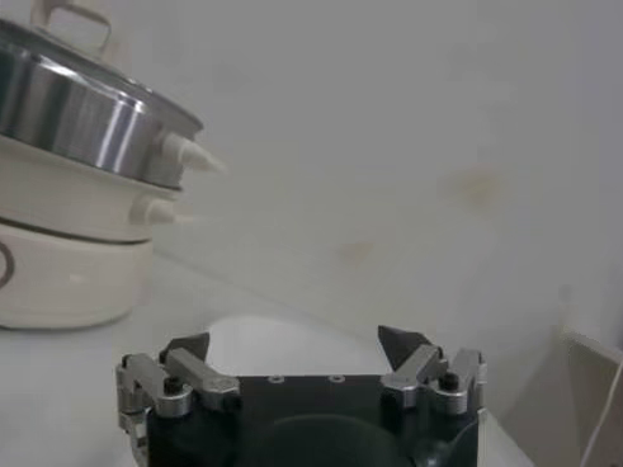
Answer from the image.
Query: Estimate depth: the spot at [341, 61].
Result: 724 millimetres
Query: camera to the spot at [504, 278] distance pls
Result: 758 millimetres
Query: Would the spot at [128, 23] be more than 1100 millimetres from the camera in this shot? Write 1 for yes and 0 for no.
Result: 0
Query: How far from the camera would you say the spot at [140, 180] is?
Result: 349 millimetres
